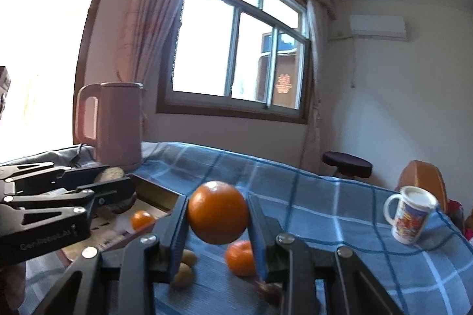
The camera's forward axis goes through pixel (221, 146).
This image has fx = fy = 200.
What is the camera-relative position of the pink jug, in cm, with the axes x right, y down, z forward?
=> -24.7, -5.6, 45.8
